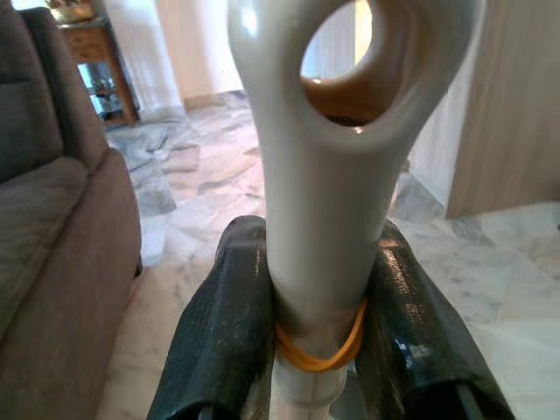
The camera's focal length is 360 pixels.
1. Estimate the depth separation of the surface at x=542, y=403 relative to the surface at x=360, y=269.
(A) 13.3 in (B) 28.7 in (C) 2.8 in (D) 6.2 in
(B)
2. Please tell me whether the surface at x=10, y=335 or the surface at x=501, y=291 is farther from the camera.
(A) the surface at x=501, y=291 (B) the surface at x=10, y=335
(A)
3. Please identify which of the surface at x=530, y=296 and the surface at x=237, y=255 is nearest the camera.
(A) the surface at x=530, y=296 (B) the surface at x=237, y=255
(B)
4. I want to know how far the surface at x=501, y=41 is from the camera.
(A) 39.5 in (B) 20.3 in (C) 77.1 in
(A)
